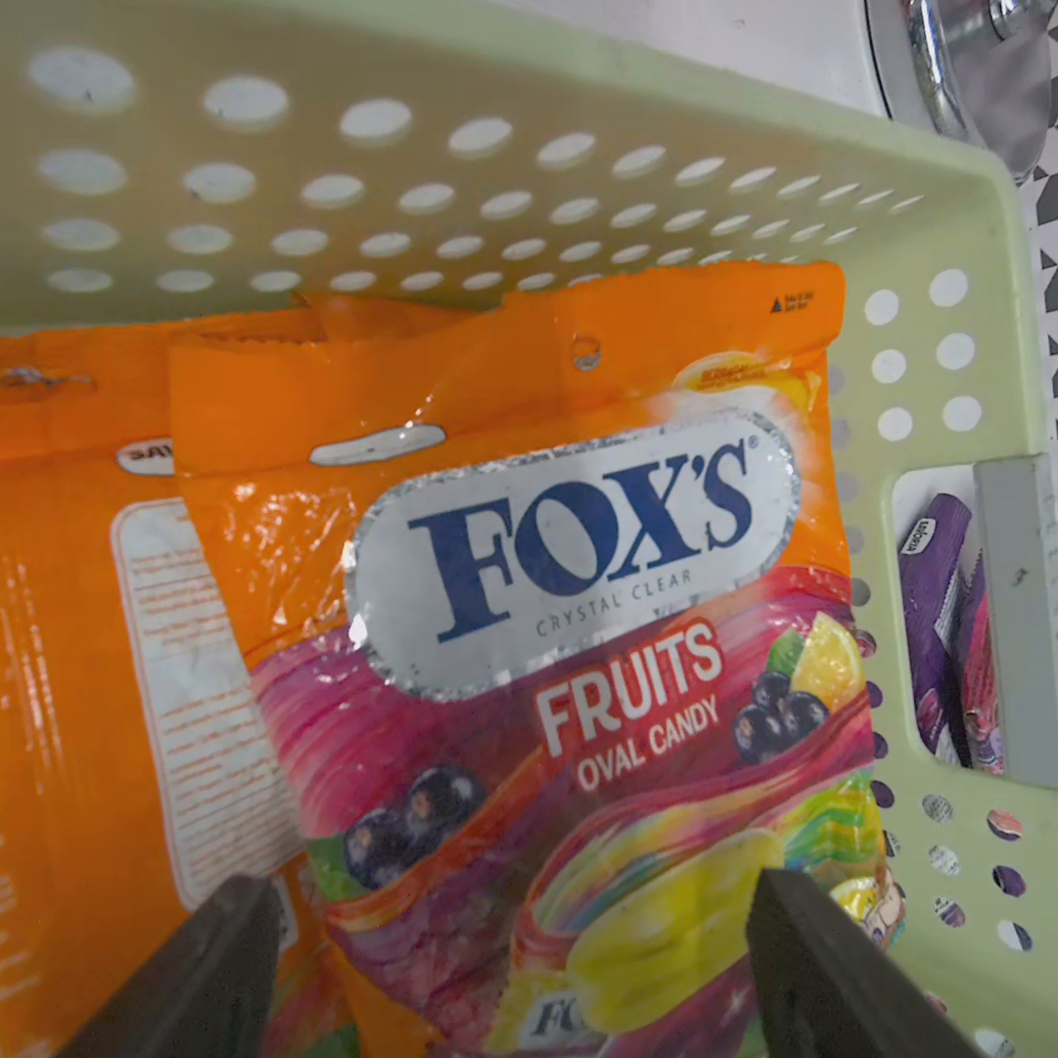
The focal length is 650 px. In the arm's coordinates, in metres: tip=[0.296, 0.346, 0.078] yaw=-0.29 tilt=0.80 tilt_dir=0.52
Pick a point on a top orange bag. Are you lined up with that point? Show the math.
Top orange bag: pixel (555, 557)
Where the gripper would land, going straight down: (426, 859)
Error right in the picture ≈ 0.023 m
Error up in the picture ≈ 0.045 m
Picture right, in the arm's axes = (cos(yaw), sin(yaw)) = (cos(-0.29), sin(-0.29)) = (0.958, -0.286)
Picture up, in the arm's axes = (-sin(yaw), cos(yaw)) = (0.286, 0.958)
Move = error right · picture right + error up · picture up = 0.023 · (0.958, -0.286) + 0.045 · (0.286, 0.958) = (0.035, 0.037) m
Goal = tip + move = (0.296, 0.346) + (0.035, 0.037) = (0.331, 0.383) m
Length of the move = √(0.035² + 0.037²) = 0.051 m
Lined up (within 0.02 m)? 0.051 ≥ 0.02, so no
